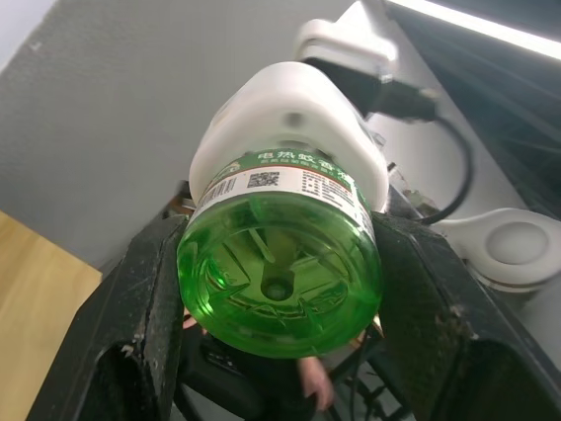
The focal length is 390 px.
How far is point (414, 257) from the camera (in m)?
0.071
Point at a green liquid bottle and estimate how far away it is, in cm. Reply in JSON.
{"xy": [279, 265], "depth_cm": 8.2}
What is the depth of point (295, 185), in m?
0.076
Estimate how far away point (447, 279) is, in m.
0.064
